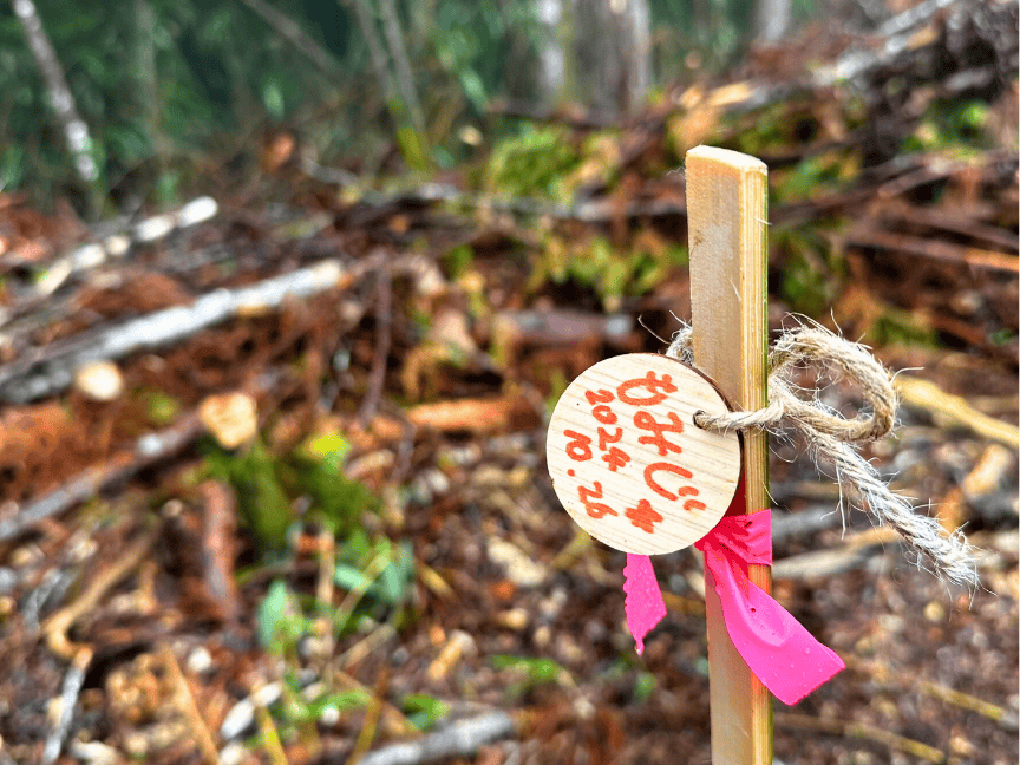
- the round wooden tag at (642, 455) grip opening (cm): 5
